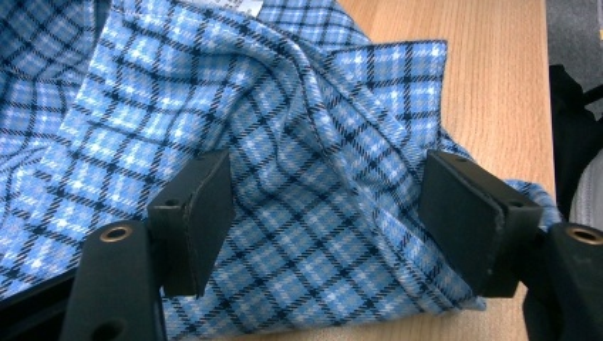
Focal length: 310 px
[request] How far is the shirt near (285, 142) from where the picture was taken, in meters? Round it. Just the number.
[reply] 0.10
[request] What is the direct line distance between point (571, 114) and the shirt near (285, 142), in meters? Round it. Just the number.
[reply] 0.23
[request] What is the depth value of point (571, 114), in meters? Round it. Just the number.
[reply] 0.21
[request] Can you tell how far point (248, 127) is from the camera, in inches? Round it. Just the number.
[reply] 4
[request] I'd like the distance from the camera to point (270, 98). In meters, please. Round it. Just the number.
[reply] 0.10
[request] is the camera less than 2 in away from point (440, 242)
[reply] No.
